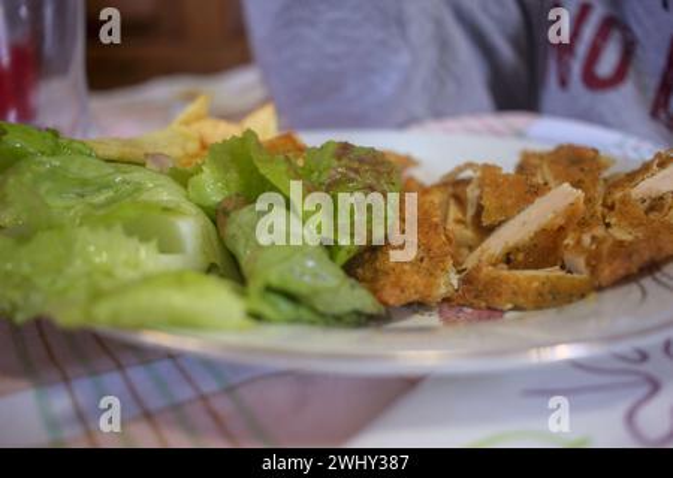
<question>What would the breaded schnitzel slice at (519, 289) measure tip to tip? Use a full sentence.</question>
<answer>Measured along its longest side, the breaded schnitzel slice at (519, 289) is about 51 millimeters.</answer>
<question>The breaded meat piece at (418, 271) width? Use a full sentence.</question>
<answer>Measured across, the breaded meat piece at (418, 271) comes to 29 millimeters.</answer>
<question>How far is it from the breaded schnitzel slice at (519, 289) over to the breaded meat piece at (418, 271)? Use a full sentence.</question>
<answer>The 3D distance between the breaded schnitzel slice at (519, 289) and the breaded meat piece at (418, 271) comes to 36 millimeters.</answer>
